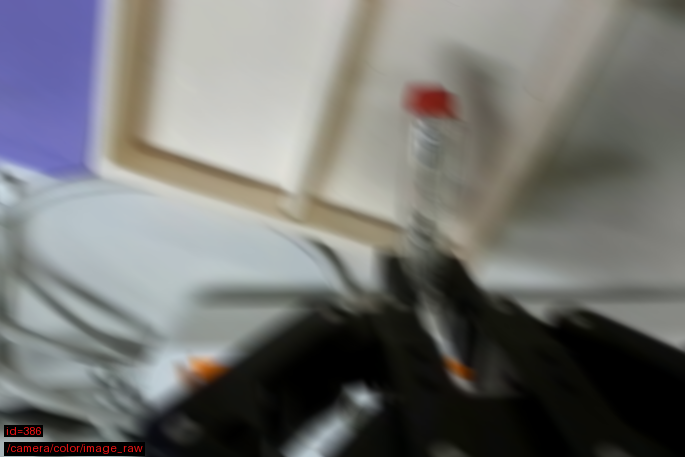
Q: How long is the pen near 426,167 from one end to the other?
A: 0.071 m.
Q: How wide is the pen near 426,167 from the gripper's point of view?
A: 0.015 m.
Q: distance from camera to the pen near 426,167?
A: 0.156 m.
